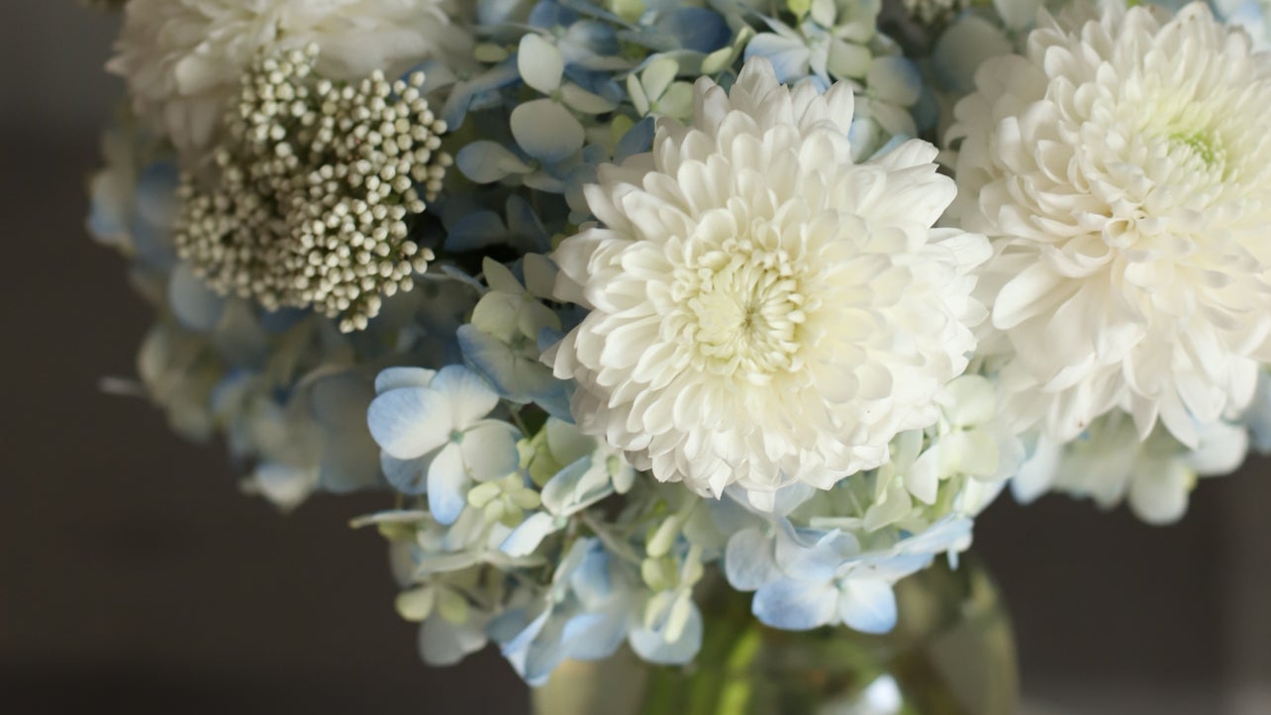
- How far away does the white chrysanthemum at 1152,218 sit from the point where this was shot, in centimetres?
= 63.3
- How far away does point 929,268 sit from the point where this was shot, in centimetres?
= 61.7
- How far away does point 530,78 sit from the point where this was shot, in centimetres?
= 66.6
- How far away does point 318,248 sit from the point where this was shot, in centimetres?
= 66.2
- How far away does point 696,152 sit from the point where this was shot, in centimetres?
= 62.3
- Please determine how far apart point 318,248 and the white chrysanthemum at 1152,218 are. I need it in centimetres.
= 18.1
